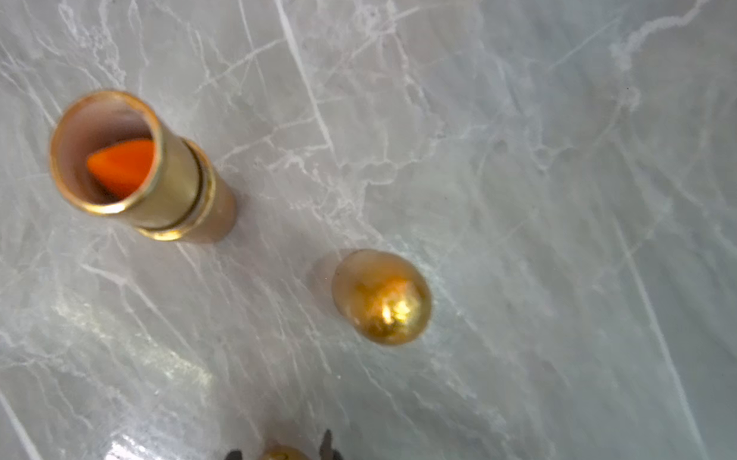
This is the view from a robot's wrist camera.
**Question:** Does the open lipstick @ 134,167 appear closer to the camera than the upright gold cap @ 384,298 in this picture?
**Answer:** yes

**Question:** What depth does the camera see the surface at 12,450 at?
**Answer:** roughly 9.2cm

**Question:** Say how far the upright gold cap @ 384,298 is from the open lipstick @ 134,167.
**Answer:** roughly 4.7cm

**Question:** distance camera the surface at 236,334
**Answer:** roughly 10.5cm

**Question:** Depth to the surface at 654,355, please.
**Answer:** roughly 12.3cm

